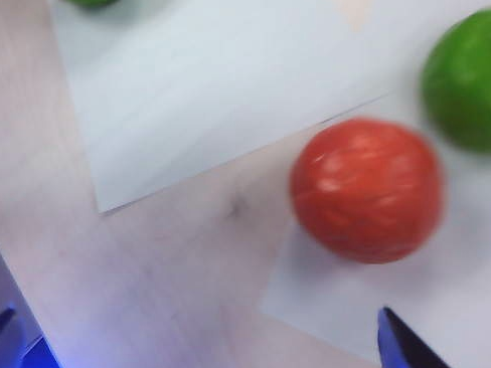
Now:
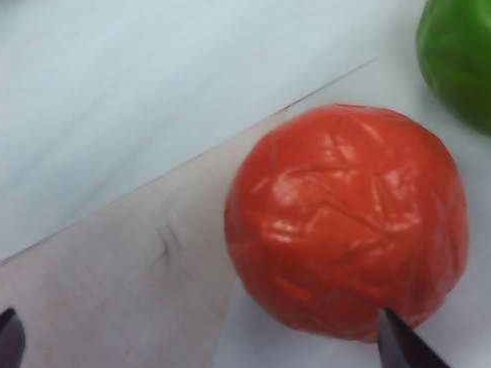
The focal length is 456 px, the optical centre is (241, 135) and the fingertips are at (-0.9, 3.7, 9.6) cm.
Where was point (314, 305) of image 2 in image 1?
[349, 228]
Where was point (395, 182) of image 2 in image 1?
[400, 162]
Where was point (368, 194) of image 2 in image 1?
[384, 167]
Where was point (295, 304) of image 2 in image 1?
[336, 228]
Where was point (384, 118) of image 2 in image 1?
[396, 127]
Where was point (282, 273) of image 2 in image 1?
[329, 209]
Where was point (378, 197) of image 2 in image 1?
[390, 169]
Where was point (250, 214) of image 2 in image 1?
[309, 176]
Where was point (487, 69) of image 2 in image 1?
[461, 104]
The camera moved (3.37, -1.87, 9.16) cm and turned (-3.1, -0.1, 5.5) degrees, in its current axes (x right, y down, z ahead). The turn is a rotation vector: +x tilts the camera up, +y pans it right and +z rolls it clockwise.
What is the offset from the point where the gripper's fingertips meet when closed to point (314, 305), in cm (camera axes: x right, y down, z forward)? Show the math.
In image 1: (349, 228)
Lens distortion: small
Without the rotation = (349, 228) rotated by (3.1, 0.1, -5.5) degrees = (356, 192)
Parallax in y = 192 − 305 = -113 px
Pixels from centre = 192 − 135 = 57 px
Depth = (focal length × move down − pixels from centre × move ahead) / parallax = (456 × (-1.87) − 57 × 9.16) / (-113) = (-852.72 − 522.12) / (-113) = -1374.84 / (-113) = 12.2 cm
Right of the camera = (x − centre x) × depth / focal length = (314 − 241) × 12.2 / 456 = 2.0 cm
Down from the camera = (y − centre y) × depth / focal length = (305 − 135) × 12.2 / 456 = 4.5 cm
From the fingertips = (right, down, depth) − fingertips = (2.0, 4.5, 12.2) − (-0.9, 3.7, 9.6) = (2.9, 0.8, 2.6) cm
Between the fingers? no
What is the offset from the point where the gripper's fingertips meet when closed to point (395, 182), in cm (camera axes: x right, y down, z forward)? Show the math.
In image 1: (400, 162)
Lens distortion: small
Without the rotation = (400, 162) rotated by (3.1, 0.1, -5.5) degrees = (401, 122)
Parallax in y = 122 − 182 = -60 px
Pixels from centre = 122 − 135 = -13 px
Depth = (focal length × move down − pixels from centre × move ahead) / parallax = (456 × (-1.87) − (-13) × 9.16) / (-60) = (-852.72 − (-119.08)) / (-60) = -733.64 / (-60) = 12.2 cm
Right of the camera = (x − centre x) × depth / focal length = (395 − 241) × 12.2 / 456 = 4.1 cm
Down from the camera = (y − centre y) × depth / focal length = (182 − 135) × 12.2 / 456 = 1.3 cm
From the fingertips = (right, down, depth) − fingertips = (4.1, 1.3, 12.2) − (-0.9, 3.7, 9.6) = (5.0, -2.4, 2.6) cm
Between the fingers? no
